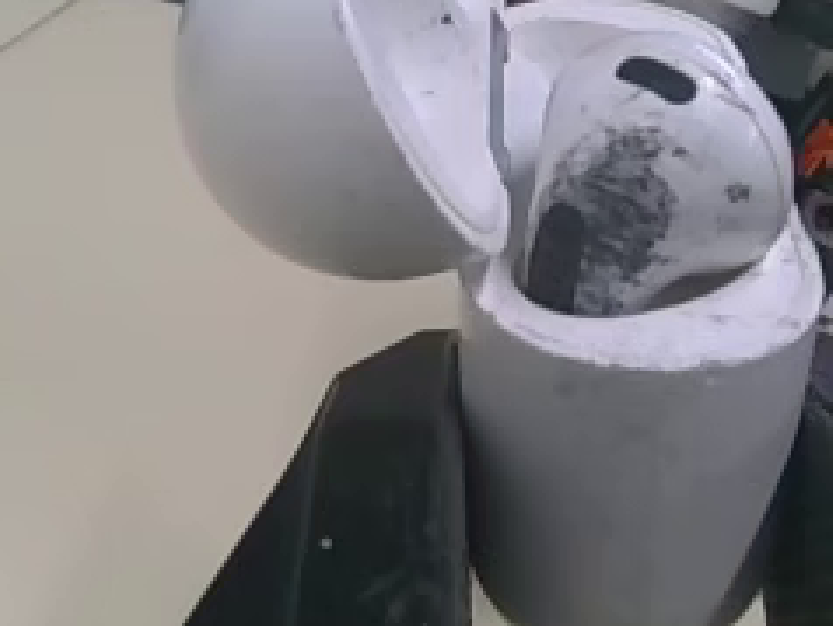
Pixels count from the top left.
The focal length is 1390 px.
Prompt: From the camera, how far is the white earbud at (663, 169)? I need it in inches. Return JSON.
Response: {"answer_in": 2.8}

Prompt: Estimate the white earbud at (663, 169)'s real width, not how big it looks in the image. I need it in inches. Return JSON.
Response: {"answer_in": 0.5}

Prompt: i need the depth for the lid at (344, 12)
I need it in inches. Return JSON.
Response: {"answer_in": 2.6}

